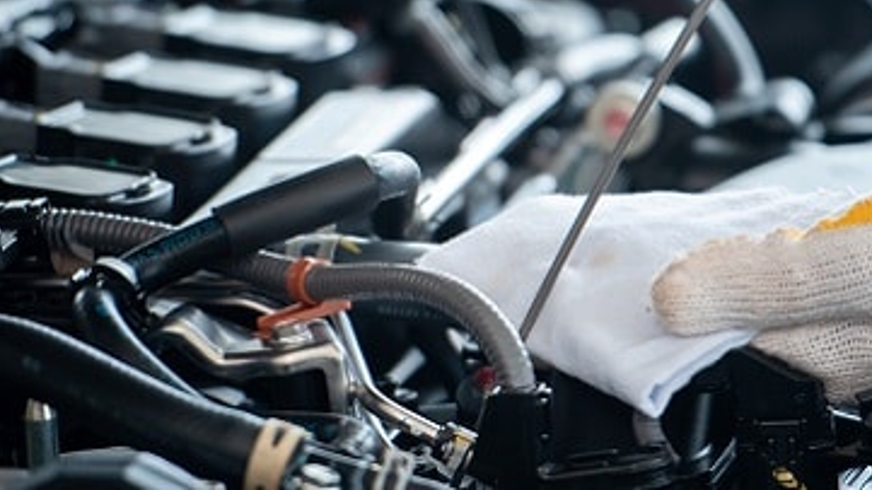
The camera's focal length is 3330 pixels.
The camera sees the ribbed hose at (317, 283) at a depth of 110.3 cm.
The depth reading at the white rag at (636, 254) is 114.7 cm.
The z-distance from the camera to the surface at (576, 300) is 112.5 cm.
